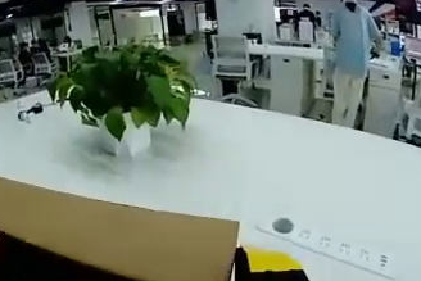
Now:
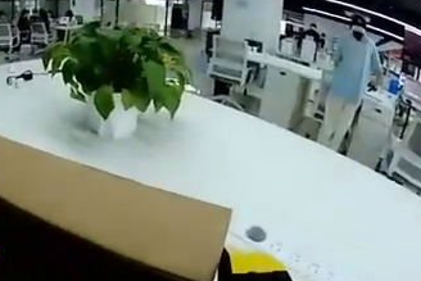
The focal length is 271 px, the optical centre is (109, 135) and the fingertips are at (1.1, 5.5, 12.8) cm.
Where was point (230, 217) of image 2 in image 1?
[238, 228]
